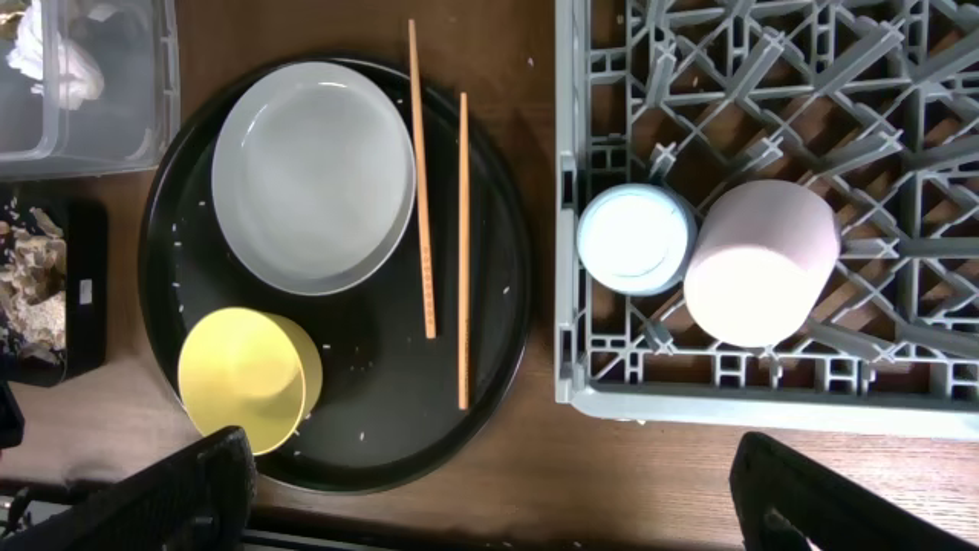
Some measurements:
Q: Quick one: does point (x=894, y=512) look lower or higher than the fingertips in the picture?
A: Lower.
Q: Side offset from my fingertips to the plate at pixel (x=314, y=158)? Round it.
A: Left: 0.15 m.
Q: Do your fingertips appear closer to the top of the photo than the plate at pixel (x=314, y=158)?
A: No.
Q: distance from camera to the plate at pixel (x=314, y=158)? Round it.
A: 0.42 m.
